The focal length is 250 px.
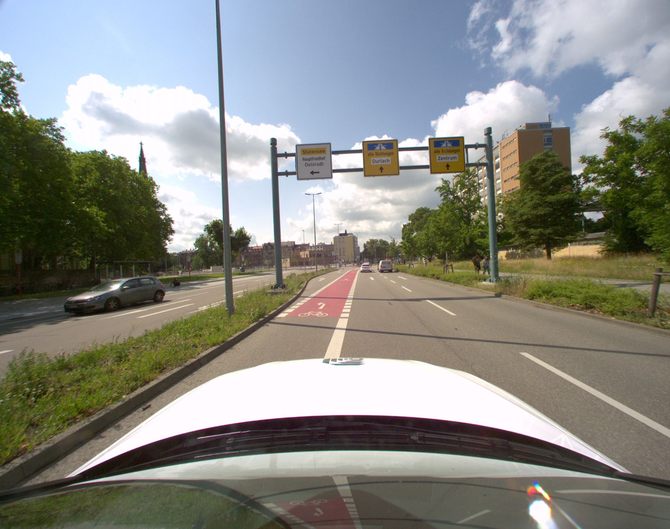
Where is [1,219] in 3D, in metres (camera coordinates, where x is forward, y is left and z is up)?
(16.38, 22.10, 2.78)

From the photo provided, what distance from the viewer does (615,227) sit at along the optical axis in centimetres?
2395

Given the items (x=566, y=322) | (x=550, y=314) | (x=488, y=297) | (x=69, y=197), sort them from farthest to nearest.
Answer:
(x=69, y=197) → (x=488, y=297) → (x=550, y=314) → (x=566, y=322)

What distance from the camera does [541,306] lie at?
772 centimetres

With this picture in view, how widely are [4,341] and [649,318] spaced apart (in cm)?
1542

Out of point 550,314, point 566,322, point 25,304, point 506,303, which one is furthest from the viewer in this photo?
point 25,304

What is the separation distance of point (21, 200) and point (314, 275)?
81.4 feet

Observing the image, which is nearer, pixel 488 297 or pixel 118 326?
pixel 118 326

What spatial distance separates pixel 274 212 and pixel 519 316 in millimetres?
10547

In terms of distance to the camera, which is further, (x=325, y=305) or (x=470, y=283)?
(x=470, y=283)

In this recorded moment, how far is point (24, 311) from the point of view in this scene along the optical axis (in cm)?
1322

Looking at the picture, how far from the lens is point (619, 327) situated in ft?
17.3

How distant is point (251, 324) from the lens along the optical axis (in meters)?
5.91

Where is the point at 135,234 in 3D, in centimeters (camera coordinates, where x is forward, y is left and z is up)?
(3102, 2533, 351)

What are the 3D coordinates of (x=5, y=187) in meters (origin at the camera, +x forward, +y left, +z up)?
(14.66, 19.54, 4.39)

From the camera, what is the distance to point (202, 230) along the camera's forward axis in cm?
4786

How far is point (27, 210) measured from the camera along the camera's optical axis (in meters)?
22.2

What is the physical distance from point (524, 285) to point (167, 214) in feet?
158

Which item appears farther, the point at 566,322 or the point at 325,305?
the point at 325,305

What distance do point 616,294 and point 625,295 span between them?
1368 millimetres

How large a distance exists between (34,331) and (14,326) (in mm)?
2706

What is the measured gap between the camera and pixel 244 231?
171ft

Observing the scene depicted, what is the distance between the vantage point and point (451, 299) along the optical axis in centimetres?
974
